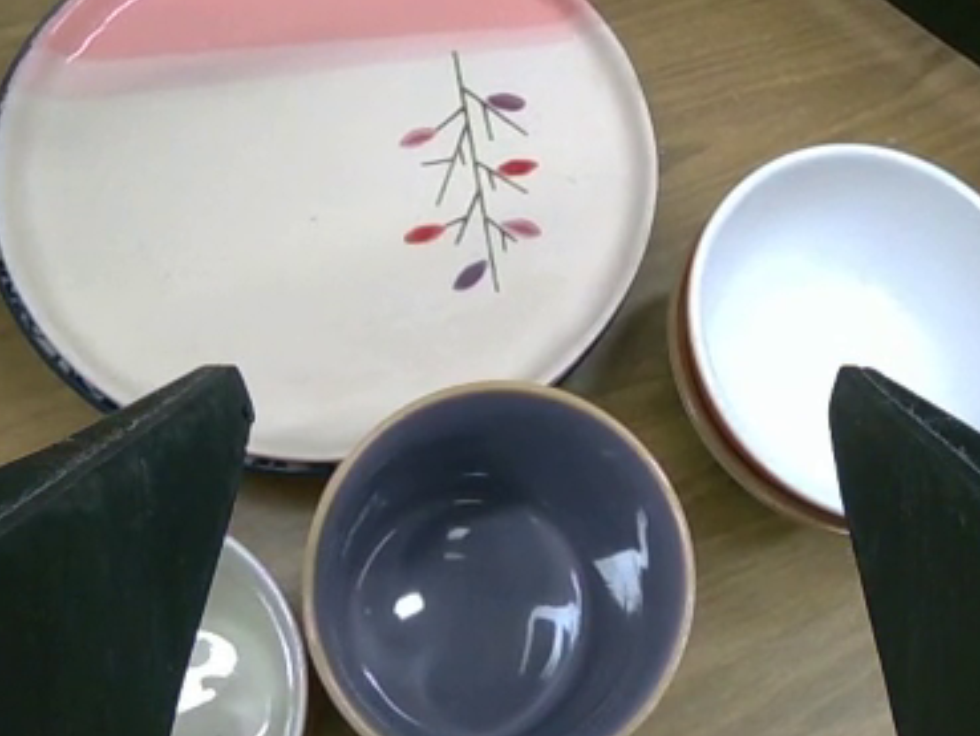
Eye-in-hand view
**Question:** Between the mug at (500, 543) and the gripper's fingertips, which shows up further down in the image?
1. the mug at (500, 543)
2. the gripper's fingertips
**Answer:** 1. the mug at (500, 543)

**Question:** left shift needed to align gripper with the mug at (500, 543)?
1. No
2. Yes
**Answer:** 2. Yes

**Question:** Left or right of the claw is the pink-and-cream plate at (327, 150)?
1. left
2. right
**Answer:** 1. left

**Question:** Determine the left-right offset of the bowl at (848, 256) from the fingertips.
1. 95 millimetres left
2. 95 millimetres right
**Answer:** 2. 95 millimetres right

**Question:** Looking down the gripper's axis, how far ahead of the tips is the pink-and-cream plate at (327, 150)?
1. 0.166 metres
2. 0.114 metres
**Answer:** 1. 0.166 metres

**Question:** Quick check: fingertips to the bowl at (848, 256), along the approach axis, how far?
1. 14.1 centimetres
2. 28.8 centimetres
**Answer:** 1. 14.1 centimetres

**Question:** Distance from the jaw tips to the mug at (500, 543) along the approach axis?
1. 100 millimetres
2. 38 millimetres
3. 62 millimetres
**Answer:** 3. 62 millimetres

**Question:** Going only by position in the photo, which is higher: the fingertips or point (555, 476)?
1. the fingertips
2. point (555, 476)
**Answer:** 1. the fingertips

